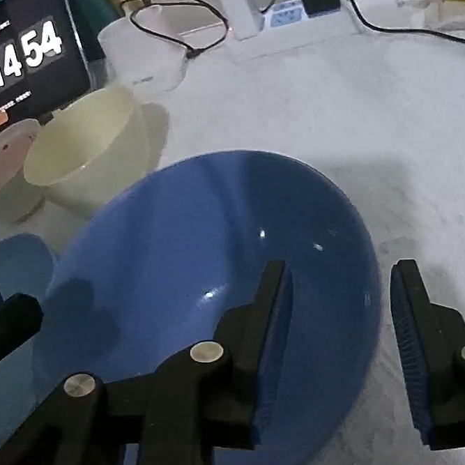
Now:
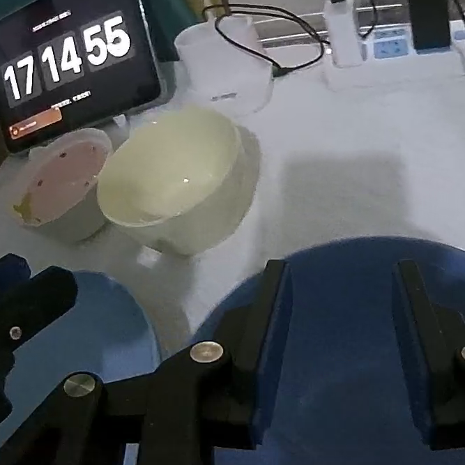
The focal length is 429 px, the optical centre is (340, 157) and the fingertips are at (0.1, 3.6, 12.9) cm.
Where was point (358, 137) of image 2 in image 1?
[253, 99]
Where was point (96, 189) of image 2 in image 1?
[26, 166]
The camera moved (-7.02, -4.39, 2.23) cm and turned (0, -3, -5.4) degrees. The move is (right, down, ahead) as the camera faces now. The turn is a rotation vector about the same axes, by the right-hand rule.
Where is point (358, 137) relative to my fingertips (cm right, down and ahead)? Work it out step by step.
In image 1: (253, 99)
Lens distortion: small
Corrected for the turn = (253, 99) rotated by (0, 3, 5.4) degrees = (282, 93)
Shift in x = 282 - 358 = -76 px
Pixels from centre = 282 - 340 = -58 px
Depth = (focal length × move right - pixels from centre × move ahead) / shift = (429 × (-7.02) - (-58) × 2.23) / (-76) = (-3011.58 - (-129.34)) / (-76) = -2882.24 / (-76) = 37.9 cm
Right of the camera = (x - centre x) × depth / focal length = (358 - 340) × 37.9 / 429 = 1.6 cm
Down from the camera = (y - centre y) × depth / focal length = (137 - 157) × 37.9 / 429 = -1.8 cm
Offset = (right, down, depth) - fingertips = (1.6, -1.8, 37.9) - (0.1, 3.6, 12.9) = (1.5, -5.4, 25.0) cm
Would closing now pinch that exact spot? no
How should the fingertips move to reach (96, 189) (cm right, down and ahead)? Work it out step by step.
In image 1: (26, 166)
Lens distortion: too large to triangulate
Depth ≈ 30.8 cm
Right of the camera ≈ -19.8 cm
Down from the camera ≈ 2.6 cm
Offset = (right, down, depth) - fingertips = (-19.8, 2.6, 30.8) - (0.1, 3.6, 12.9) = (-19.9, -1.0, 17.9) cm
Would closing now pinch that exact spot? no
